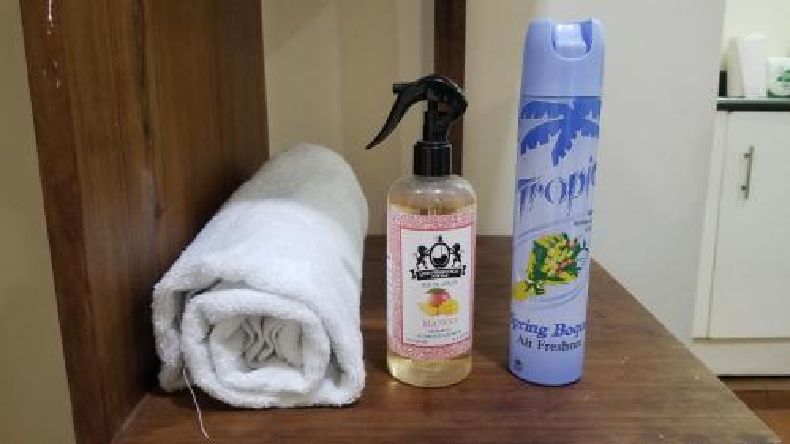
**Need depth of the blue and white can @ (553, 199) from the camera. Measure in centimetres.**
62.0 centimeters.

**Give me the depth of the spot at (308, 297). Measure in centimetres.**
60.2 centimeters.

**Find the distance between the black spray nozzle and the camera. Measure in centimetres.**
63.5 centimeters.

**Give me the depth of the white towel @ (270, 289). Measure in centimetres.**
60.0 centimeters.

